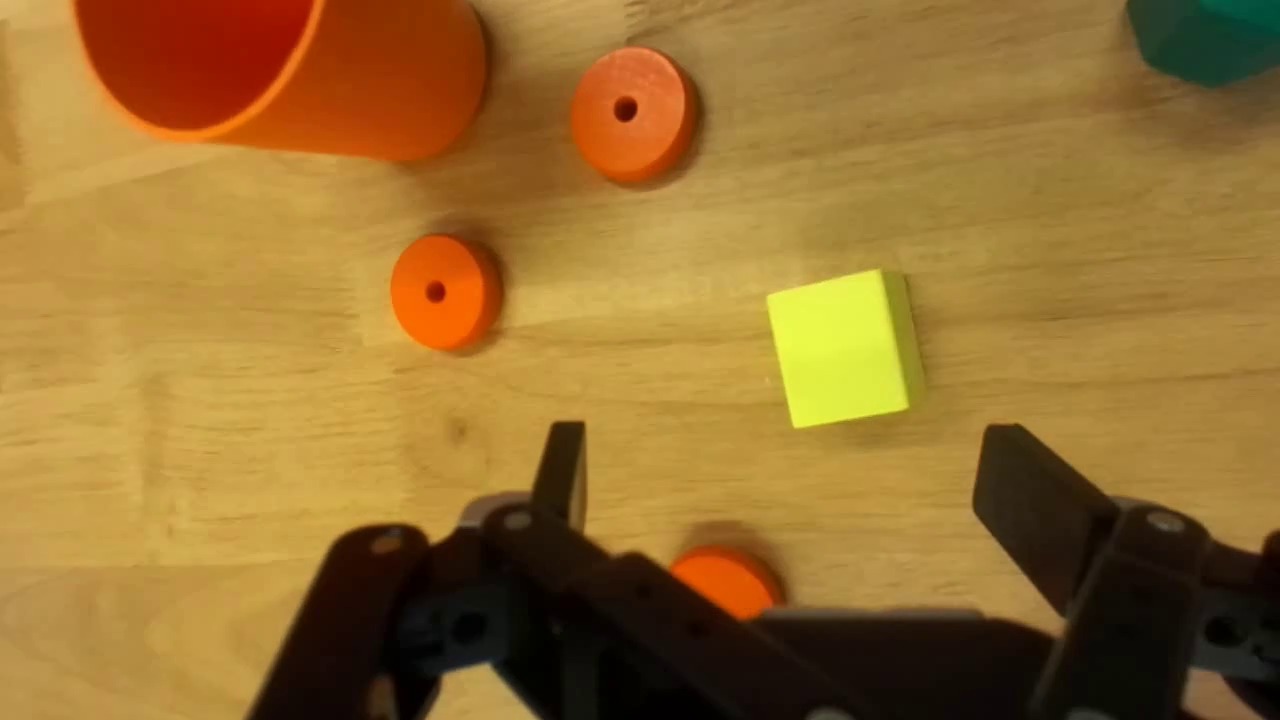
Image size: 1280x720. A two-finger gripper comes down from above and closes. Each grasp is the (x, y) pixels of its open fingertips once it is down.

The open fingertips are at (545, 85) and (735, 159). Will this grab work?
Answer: No

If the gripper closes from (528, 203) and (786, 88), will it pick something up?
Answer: No

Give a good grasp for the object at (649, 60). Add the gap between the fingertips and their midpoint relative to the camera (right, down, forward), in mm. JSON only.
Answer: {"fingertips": [[609, 228], [665, 7]], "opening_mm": 64, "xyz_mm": [-2, -72, 216]}

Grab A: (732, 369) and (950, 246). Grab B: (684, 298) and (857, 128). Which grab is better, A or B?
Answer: A

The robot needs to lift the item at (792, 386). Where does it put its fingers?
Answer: [[750, 363], [959, 323]]

